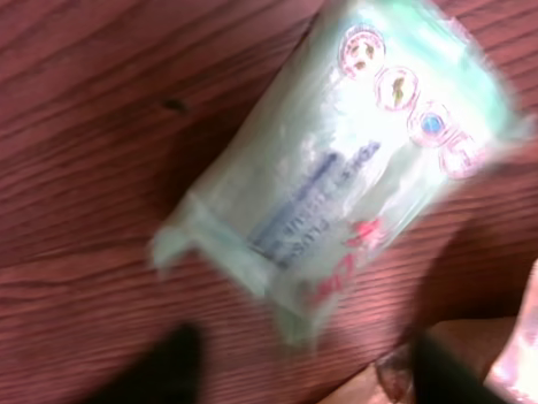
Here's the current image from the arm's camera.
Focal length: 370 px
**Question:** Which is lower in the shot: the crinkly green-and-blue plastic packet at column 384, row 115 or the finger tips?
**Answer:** The finger tips are lower in the shot.

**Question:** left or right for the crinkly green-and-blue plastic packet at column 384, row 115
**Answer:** My answer: right.

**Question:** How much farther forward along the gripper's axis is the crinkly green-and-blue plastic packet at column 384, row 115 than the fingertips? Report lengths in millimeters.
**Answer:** Roughly 47 mm.

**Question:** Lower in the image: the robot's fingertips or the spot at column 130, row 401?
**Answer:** In the image, the spot at column 130, row 401 appears lower than the robot's fingertips.

